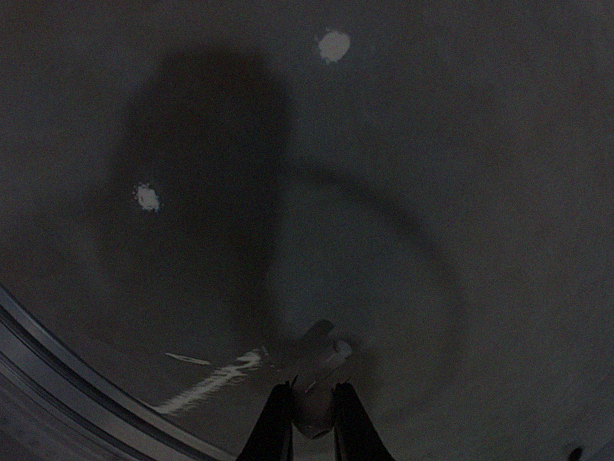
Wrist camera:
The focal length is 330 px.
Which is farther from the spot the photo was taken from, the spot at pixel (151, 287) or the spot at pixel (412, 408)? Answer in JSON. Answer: {"value": "spot at pixel (412, 408)"}
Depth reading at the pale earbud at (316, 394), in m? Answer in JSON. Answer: {"value_m": 0.09}
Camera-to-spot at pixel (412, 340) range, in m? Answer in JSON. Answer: {"value_m": 0.10}
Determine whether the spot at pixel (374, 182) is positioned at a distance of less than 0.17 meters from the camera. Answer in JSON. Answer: {"value": true}
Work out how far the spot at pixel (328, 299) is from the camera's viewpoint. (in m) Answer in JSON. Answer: {"value_m": 0.09}
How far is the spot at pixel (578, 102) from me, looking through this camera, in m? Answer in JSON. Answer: {"value_m": 0.08}
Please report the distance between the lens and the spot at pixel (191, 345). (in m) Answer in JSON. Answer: {"value_m": 0.09}
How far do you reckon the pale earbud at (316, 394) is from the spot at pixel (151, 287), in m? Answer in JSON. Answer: {"value_m": 0.06}
